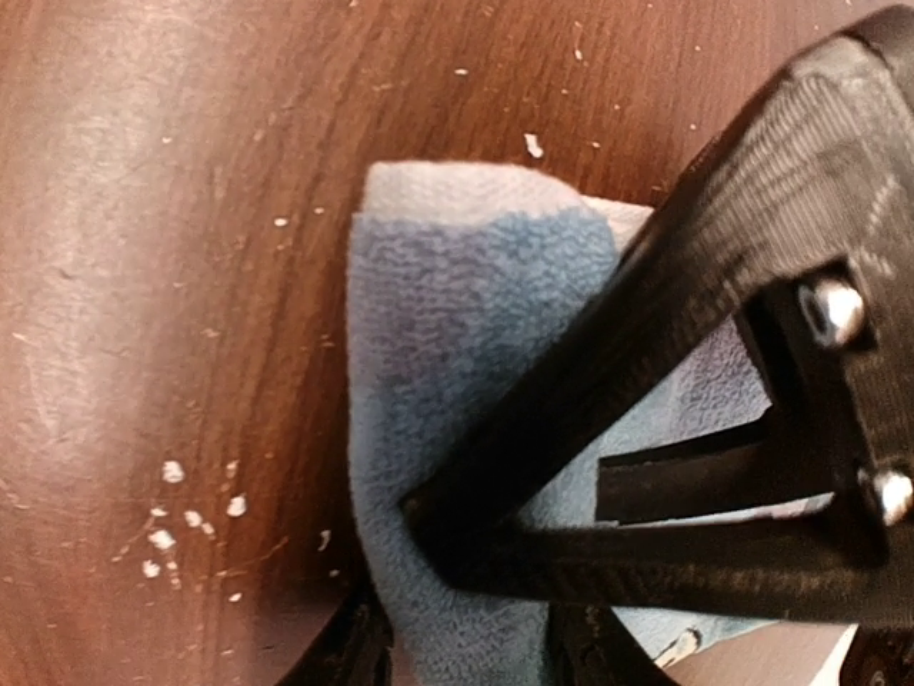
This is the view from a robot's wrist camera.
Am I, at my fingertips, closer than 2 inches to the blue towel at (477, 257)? No.
